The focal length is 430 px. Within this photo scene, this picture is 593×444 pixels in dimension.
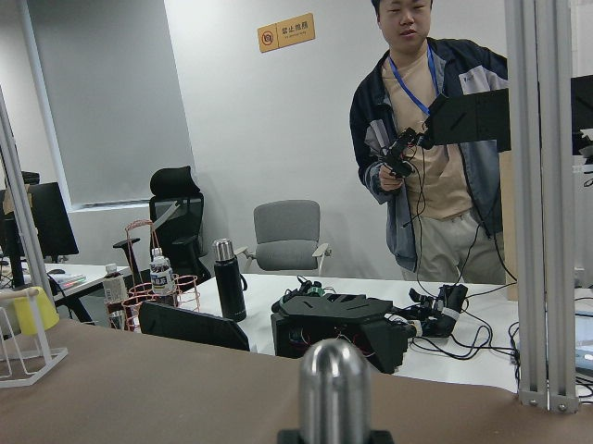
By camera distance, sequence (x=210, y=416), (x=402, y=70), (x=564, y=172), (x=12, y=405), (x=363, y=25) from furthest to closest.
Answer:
1. (x=363, y=25)
2. (x=402, y=70)
3. (x=12, y=405)
4. (x=210, y=416)
5. (x=564, y=172)

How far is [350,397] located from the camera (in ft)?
0.43

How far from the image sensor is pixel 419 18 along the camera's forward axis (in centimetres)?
131.7

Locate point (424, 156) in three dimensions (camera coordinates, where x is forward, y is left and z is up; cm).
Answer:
(146.0, -43.3, 21.8)

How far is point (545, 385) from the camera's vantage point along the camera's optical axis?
551 mm

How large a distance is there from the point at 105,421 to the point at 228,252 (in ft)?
1.99

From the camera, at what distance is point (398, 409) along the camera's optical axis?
1.994 ft

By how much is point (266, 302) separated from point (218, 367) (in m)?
0.57

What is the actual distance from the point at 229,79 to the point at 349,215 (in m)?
1.26

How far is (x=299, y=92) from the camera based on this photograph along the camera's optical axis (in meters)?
2.74

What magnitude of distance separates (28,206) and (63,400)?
57.8cm

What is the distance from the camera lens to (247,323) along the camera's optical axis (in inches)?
48.55

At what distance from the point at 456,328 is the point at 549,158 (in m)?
0.64

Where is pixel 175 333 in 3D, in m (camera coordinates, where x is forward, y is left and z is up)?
(1.017, 0.290, -0.268)

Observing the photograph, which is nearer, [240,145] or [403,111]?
[403,111]

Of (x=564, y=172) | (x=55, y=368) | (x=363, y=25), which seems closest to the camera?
(x=564, y=172)

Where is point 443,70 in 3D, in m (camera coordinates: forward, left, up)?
(1.398, -0.476, 0.490)

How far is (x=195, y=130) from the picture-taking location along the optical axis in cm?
320.5

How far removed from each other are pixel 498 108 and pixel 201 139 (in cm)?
249.5

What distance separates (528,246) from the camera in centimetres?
52.5

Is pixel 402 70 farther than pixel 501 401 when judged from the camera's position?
Yes

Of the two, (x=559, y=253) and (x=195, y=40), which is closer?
(x=559, y=253)

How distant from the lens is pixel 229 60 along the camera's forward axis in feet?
9.63
